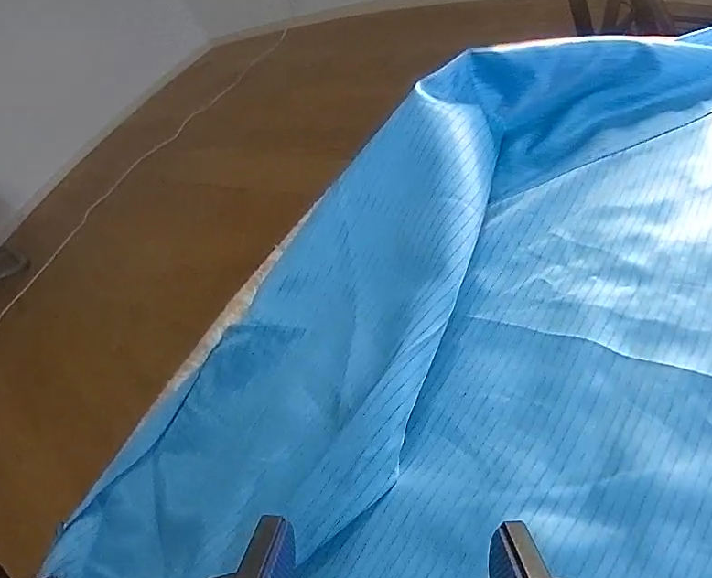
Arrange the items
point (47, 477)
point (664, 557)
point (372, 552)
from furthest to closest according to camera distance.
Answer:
point (47, 477) → point (372, 552) → point (664, 557)

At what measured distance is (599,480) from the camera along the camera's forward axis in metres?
0.190

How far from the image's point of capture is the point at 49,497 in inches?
33.44

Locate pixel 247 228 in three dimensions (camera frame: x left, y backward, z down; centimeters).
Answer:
(21.3, -111.3, -12.3)

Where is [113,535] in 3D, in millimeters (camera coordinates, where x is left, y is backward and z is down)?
(147, -292, 140)

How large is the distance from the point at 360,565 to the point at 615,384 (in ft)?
0.423

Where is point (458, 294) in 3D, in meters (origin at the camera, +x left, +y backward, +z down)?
(-0.052, -0.289, 0.003)

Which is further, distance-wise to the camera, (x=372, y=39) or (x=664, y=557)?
(x=372, y=39)

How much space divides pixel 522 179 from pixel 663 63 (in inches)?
5.39

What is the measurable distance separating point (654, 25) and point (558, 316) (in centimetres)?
44.0

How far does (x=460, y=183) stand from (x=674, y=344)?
6.03 inches

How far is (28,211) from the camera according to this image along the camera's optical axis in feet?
7.053

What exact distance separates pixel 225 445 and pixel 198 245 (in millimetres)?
926

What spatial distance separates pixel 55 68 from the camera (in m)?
2.067

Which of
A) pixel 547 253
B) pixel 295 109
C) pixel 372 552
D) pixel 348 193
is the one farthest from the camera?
pixel 295 109

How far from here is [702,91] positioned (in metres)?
0.319

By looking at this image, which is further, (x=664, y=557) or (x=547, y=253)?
(x=547, y=253)

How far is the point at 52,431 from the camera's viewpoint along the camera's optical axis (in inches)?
38.38

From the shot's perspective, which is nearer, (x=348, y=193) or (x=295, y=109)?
(x=348, y=193)

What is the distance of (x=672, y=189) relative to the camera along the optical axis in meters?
0.277

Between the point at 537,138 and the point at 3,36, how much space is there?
238.8cm

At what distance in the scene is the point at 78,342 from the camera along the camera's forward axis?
115.4 centimetres

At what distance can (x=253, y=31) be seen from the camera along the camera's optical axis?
231.4 centimetres
